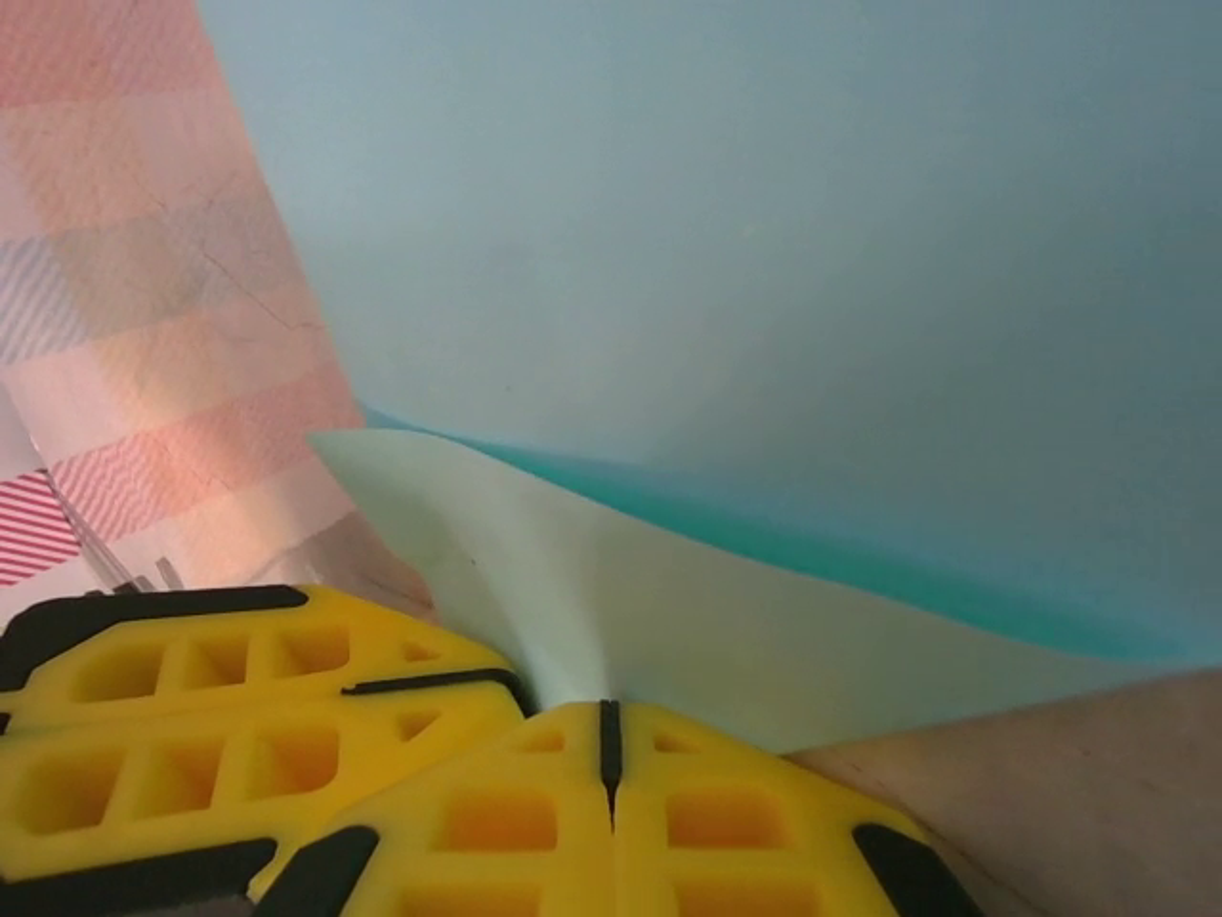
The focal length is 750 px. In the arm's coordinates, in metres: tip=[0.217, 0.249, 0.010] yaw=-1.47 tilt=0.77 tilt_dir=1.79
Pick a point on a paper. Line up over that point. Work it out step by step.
Paper: pixel (604, 602)
Spot straight below the gripper: (631, 728)
Offset right in the picture ~ -0.003 m
Offset up in the picture ~ 0.019 m
Picture right, in the arm's axes = (cos(yaw), sin(yaw)) = (cos(-1.47), sin(-1.47)) = (0.101, -0.995)
Picture up, in the arm's axes = (-sin(yaw), cos(yaw)) = (0.995, 0.101)
Move = offset right * picture right + offset up * picture up = -0.003 * (0.101, -0.995) + 0.019 * (0.995, 0.101) = (0.019, 0.005) m
Goal = tip + move = (0.217, 0.249) + (0.019, 0.005) = (0.236, 0.254) m
Distance to move = sqrt(0.019**2 + 0.005**2) = 0.01965 m
Lined up already (within 0.02 m)? 0.01965 < 0.02, so yes
